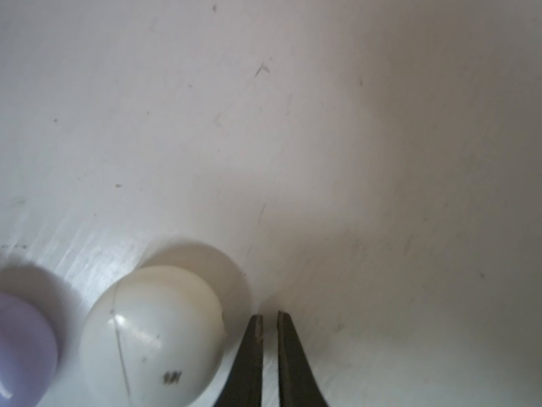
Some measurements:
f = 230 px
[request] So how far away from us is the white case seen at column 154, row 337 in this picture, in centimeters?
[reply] 7.1
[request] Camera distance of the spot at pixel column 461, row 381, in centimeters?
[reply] 11.0
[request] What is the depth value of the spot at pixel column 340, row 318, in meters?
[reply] 0.103
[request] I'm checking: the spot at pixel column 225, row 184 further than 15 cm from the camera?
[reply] no
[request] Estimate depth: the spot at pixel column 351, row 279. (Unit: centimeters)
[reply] 10.2
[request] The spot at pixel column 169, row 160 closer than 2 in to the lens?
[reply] no
